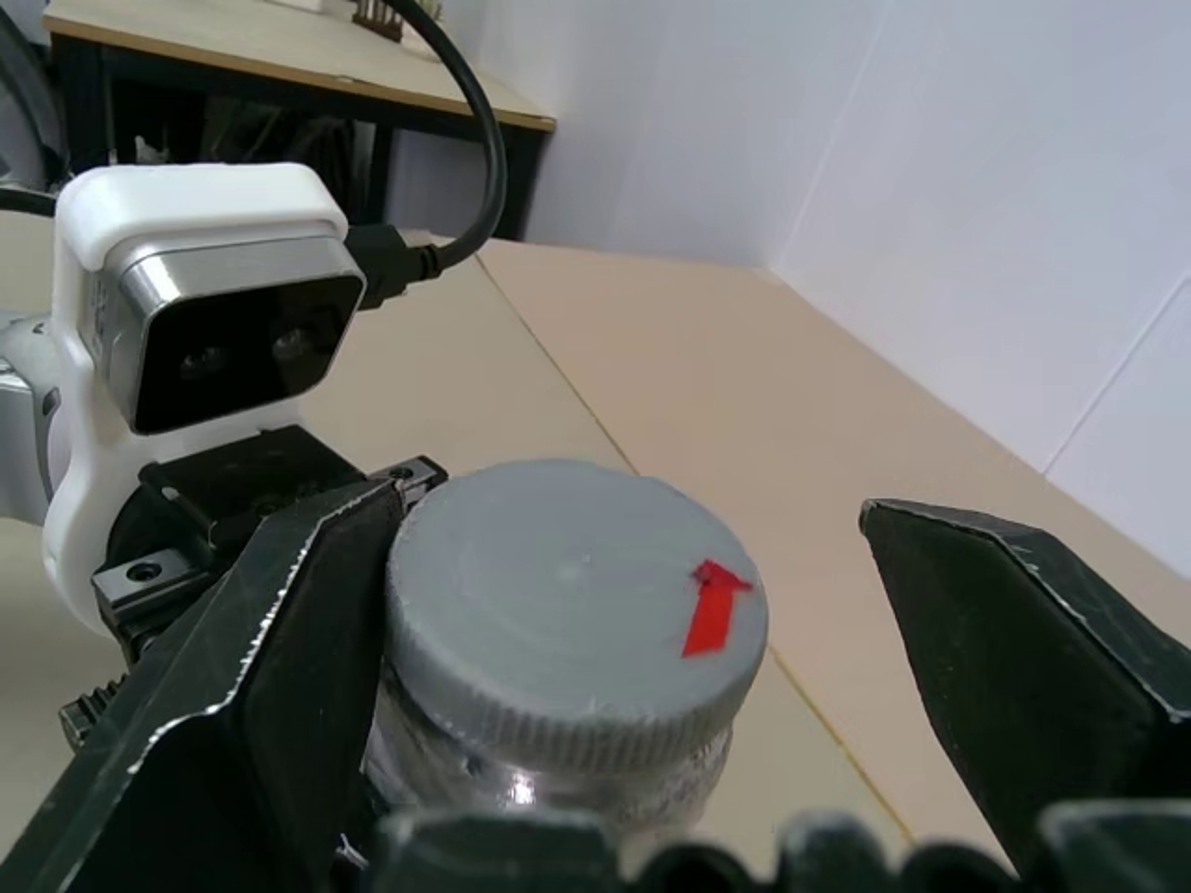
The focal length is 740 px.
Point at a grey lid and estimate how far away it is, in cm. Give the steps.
Location: (557, 594)
Edge pixels: (390, 604), (765, 628)
Apparent size = √((765 − 390)² + (628 − 604)²) = 376 px
Real size ≈ 4.2 cm
Distance from the camera = focal length × real size ÷ apparent size = 740 × 4.2 ÷ 376 = 8.3 cm
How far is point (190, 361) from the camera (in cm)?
12.6
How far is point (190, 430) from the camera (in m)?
0.152
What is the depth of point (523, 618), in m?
0.074
